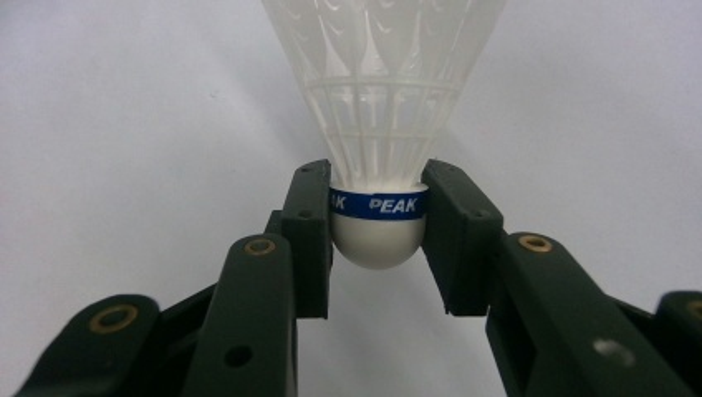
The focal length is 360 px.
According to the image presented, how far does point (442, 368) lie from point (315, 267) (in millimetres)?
95

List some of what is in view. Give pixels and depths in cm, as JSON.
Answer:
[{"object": "white plastic shuttlecock", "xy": [378, 124], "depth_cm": 7.8}, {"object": "white table", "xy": [125, 108], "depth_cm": 15.5}]

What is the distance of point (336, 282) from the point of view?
0.482 ft

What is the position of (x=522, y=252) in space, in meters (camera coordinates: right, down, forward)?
(0.034, 0.011, 0.070)

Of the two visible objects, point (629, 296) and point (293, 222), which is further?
point (629, 296)

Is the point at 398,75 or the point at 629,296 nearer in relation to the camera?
the point at 398,75

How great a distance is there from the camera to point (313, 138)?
0.15 metres

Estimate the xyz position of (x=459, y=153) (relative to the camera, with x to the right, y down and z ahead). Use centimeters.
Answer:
(4.5, -1.9, 15.0)

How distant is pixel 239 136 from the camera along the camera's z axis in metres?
0.15

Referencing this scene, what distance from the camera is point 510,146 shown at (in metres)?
0.15

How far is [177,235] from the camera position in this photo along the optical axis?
150 mm

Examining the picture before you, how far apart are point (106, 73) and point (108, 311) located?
0.463 feet

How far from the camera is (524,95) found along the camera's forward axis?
0.497 feet

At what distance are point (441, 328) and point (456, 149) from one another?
73mm

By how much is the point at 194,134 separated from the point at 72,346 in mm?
117

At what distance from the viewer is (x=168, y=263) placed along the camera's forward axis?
0.15m

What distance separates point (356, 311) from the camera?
0.15 metres
